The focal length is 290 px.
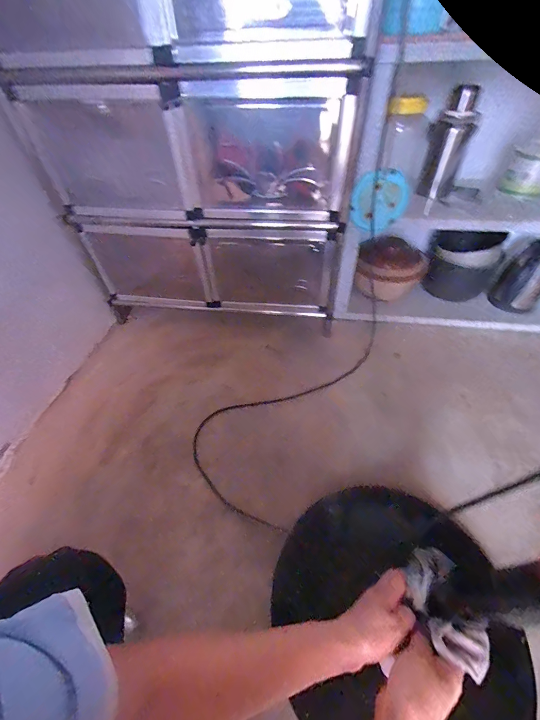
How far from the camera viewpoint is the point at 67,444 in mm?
802

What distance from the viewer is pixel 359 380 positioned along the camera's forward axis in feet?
2.902

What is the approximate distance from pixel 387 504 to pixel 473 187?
88.5cm

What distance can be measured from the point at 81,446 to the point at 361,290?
0.978 metres

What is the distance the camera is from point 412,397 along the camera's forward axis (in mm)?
863

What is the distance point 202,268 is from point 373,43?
0.591 meters

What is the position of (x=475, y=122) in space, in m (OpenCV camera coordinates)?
(0.509, -0.587, 0.729)

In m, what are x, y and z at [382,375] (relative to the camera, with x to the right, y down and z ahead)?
(0.341, 0.048, 0.897)

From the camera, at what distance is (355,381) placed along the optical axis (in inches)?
34.73

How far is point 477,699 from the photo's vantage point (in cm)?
47.9

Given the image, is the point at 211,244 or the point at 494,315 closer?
the point at 211,244

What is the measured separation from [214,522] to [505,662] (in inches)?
22.00

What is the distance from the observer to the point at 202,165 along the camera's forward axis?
681 mm

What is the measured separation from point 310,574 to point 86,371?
0.820 meters

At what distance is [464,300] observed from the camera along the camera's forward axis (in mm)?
1019

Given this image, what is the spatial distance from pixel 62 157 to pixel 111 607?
36.96 inches

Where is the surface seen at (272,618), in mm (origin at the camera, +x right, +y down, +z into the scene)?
(5, 457, 521)

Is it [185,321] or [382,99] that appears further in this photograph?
[185,321]

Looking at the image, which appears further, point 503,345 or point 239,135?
point 503,345

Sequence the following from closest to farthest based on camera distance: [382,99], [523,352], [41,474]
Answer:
[382,99] < [41,474] < [523,352]

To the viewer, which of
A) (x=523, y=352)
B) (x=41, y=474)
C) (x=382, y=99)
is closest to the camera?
(x=382, y=99)

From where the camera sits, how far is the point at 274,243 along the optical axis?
820mm

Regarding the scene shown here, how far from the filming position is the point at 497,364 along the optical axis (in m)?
0.901
